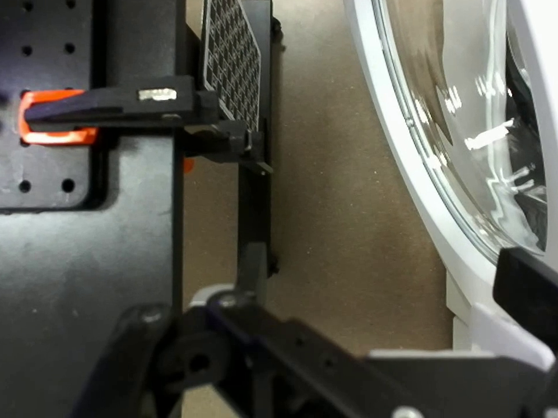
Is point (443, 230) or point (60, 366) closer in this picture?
point (60, 366)

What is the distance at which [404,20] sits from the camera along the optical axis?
53.2cm

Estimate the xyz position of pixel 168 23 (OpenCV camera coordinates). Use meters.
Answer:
(-0.064, -0.108, 0.251)

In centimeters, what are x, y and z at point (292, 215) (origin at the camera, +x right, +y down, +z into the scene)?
(3.0, 1.5, 93.9)

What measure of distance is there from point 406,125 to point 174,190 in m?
0.404

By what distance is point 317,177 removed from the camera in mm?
937

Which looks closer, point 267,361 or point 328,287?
point 267,361

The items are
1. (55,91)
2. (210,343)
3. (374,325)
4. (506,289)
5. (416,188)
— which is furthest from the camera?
(374,325)

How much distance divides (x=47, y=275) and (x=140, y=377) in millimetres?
193

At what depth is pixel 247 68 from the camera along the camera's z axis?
2.266 feet

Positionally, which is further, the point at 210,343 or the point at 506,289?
the point at 506,289

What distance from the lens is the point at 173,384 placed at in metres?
0.110

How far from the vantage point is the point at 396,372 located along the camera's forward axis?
3.49 inches

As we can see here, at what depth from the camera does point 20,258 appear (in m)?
0.253

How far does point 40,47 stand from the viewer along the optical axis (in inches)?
9.61

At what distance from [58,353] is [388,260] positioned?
29.37 inches

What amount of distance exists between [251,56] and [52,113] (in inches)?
21.90

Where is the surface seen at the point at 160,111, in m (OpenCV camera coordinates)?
(-0.054, -0.045, 0.199)

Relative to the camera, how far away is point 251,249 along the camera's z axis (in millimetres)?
147

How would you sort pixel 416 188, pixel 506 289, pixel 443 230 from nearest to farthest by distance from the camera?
pixel 506 289 < pixel 443 230 < pixel 416 188

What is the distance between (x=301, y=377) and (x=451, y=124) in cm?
50.7

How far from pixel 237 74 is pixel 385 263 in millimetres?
505

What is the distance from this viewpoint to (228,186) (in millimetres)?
961
